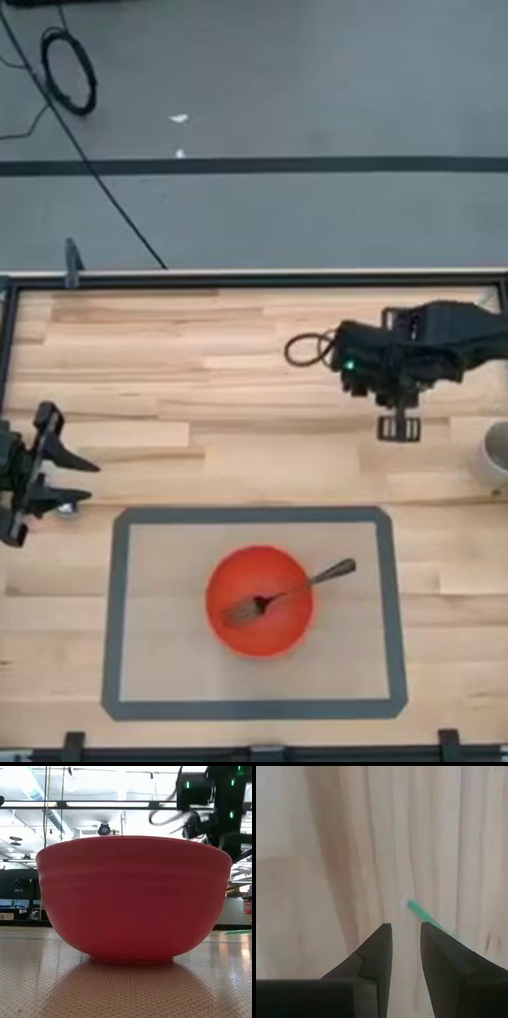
To grasp the thin green stick at pixel (420,912), the jaws have to slide right.
